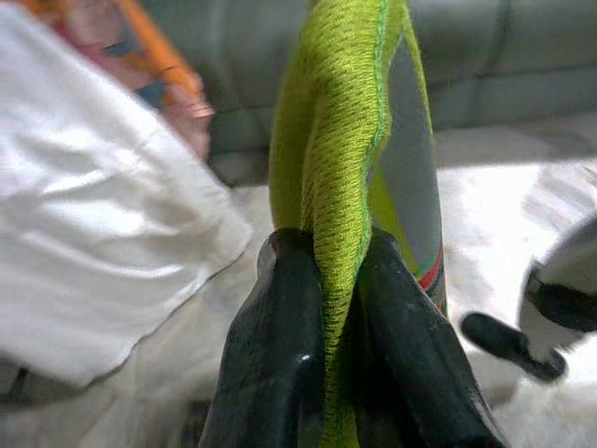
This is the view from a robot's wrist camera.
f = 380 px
[request] Using depth, how far is pixel 28,123 from the green fabric at 340,140?
[a] 561 mm
[b] 1199 mm
[c] 384 mm
[d] 820 mm
[reply] [a]
[request] Using depth, how far is pixel 471,99 from pixel 363,172?
[a] 954 mm
[b] 565 mm
[c] 335 mm
[reply] [a]
[request] Using depth, how far is pixel 465,84 from pixel 357,21?
[a] 592 mm
[b] 901 mm
[reply] [b]
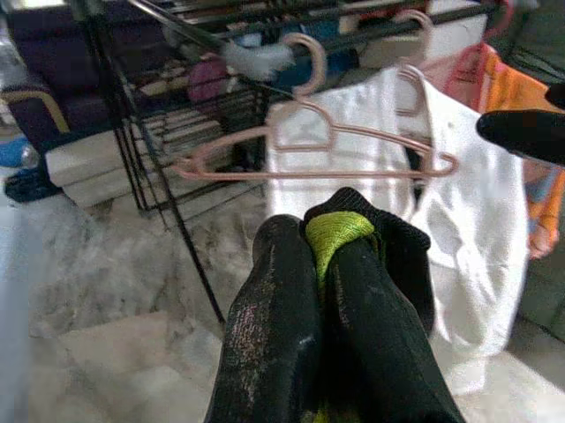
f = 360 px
[request] Using depth, how far is pixel 469,250 from pixel 63,330?
[a] 2237 mm
[b] 8367 mm
[c] 1156 mm
[d] 4326 mm
[reply] [c]
[request] Using depth, how far is pixel 199,373 from pixel 340,152?
[a] 179 mm
[b] 726 mm
[c] 361 mm
[d] 89 mm
[reply] [b]
[request] Using depth, how far is pixel 85,356 from pixel 314,50?
[a] 1062 mm
[b] 512 mm
[reply] [a]
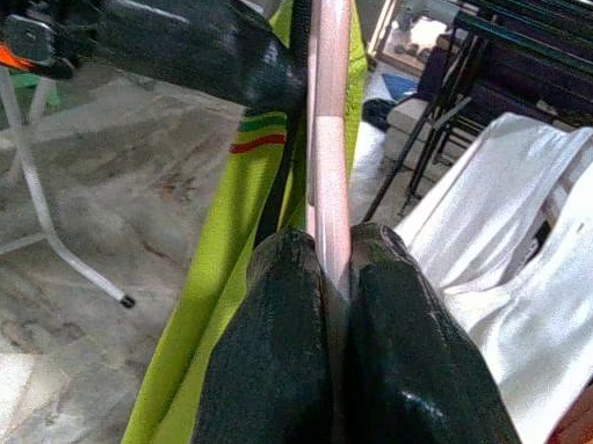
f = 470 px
[request] Using depth, how far is pixel 27,151 from pixel 421,300?
[a] 667 mm
[b] 1081 mm
[reply] [b]
[request] Using depth, how far is pixel 330,301 from pixel 269,321?
[reply] 14 mm
[request] Using depth, how far is pixel 318,247 from pixel 98,325?
[a] 1068 mm
[b] 2129 mm
[reply] [a]
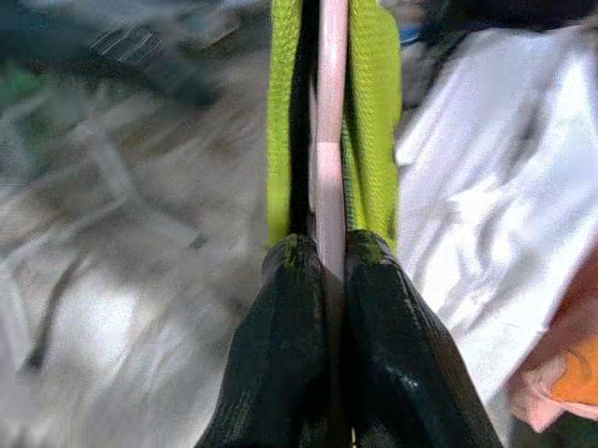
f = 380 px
[request] Using depth, how far is pixel 522,150 from pixel 291,180?
[a] 1030 mm
[b] 370 mm
[c] 521 mm
[d] 732 mm
[reply] [c]
[request] Using depth, how far is pixel 441,188 from pixel 501,54?
[a] 224 mm
[b] 462 mm
[reply] [a]
[request] Using depth, how far is pixel 581,102 from pixel 21,408?
[a] 534 mm
[b] 1609 mm
[c] 1114 mm
[d] 772 mm
[reply] [c]
